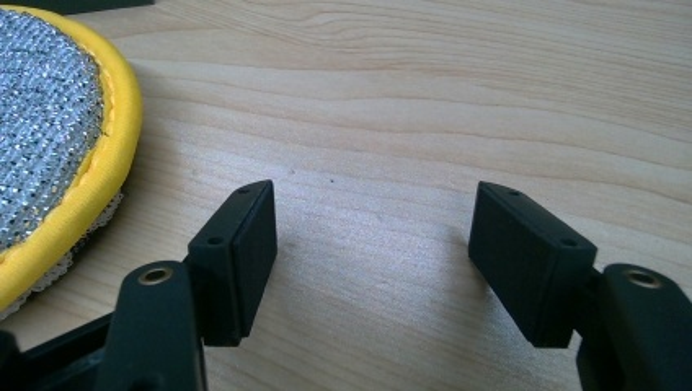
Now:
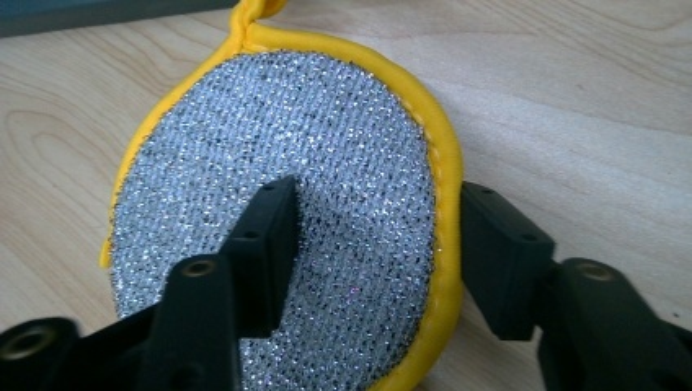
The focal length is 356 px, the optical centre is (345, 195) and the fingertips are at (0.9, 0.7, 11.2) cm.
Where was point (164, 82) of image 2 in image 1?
out of view
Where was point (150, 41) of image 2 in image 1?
out of view
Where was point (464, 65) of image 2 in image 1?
[168, 49]
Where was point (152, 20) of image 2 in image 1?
out of view
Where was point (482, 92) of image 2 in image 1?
[181, 62]
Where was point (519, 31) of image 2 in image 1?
[210, 27]
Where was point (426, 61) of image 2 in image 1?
[137, 48]
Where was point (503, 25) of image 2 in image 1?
[198, 24]
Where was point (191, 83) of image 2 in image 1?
out of view
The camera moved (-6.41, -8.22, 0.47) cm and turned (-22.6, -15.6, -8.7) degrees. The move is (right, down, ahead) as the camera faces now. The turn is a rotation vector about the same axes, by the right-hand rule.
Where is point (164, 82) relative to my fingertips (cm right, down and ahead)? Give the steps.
Match in image 1: out of view, so can't triangulate
Depth by eye ~ 14.9 cm
Right of the camera = (x - centre x) * depth / focal length = (164 - 345) * 14.9 / 356 = -7.6 cm
Down from the camera = (y - centre y) * depth / focal length = (82 - 195) * 14.9 / 356 = -4.7 cm
Offset = (right, down, depth) - fingertips = (-7.6, -4.7, 14.9) - (0.9, 0.7, 11.2) = (-8.5, -5.4, 3.7) cm
Between the fingers? no
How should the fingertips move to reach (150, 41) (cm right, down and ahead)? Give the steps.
Match in image 1: out of view, so can't triangulate
Depth by eye ~ 15.4 cm
Right of the camera = (x - centre x) * depth / focal length = (150 - 345) * 15.4 / 356 = -8.4 cm
Down from the camera = (y - centre y) * depth / focal length = (41 - 195) * 15.4 / 356 = -6.7 cm
Offset = (right, down, depth) - fingertips = (-8.4, -6.7, 15.4) - (0.9, 0.7, 11.2) = (-9.3, -7.4, 4.2) cm
Between the fingers? no
